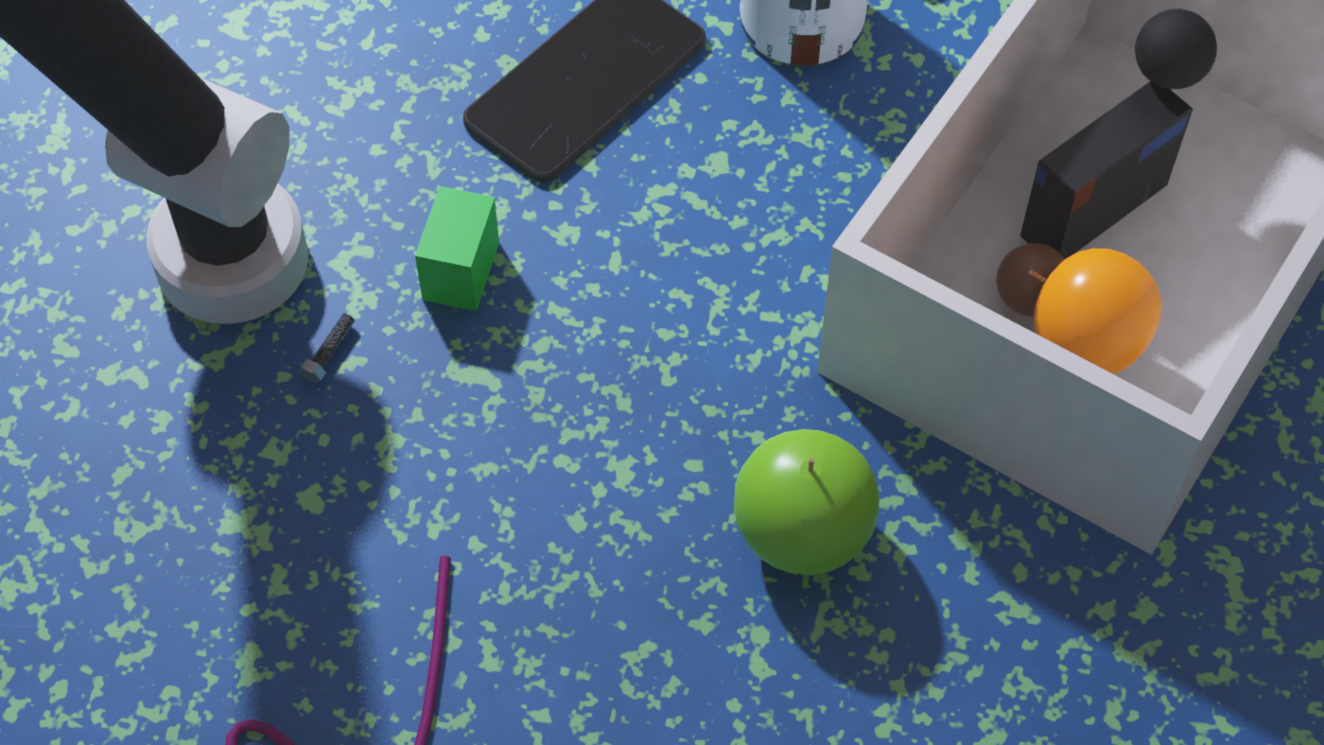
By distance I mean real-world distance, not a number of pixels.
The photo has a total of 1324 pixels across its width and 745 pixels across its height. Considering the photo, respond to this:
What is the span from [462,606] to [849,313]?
9.68 inches

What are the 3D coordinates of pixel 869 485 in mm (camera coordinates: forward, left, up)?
(1100, -103, -56)

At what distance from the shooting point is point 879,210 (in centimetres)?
110.5

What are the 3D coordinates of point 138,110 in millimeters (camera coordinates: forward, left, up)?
(1027, 241, 121)

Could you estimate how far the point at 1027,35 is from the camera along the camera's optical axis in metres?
1.197

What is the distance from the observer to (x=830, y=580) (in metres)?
1.133

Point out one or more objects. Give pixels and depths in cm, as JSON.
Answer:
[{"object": "bolt", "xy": [326, 350], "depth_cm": 119.2}, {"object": "ball", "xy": [1175, 48], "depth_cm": 117.0}]

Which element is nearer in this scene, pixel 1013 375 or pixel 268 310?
pixel 1013 375

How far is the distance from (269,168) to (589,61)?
0.233m

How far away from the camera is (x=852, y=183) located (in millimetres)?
1260

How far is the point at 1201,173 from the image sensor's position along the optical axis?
126.1 centimetres

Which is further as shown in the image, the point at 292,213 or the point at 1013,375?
the point at 292,213

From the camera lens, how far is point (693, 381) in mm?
1193

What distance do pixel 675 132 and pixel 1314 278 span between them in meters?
0.363

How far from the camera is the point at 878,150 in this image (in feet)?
4.174

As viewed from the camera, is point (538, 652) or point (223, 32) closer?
point (538, 652)

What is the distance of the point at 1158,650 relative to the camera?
1.113m

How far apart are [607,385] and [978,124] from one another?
0.800 feet
